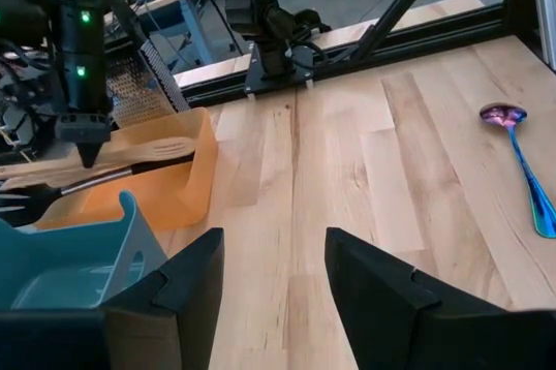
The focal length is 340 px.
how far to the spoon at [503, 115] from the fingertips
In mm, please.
~418 millimetres

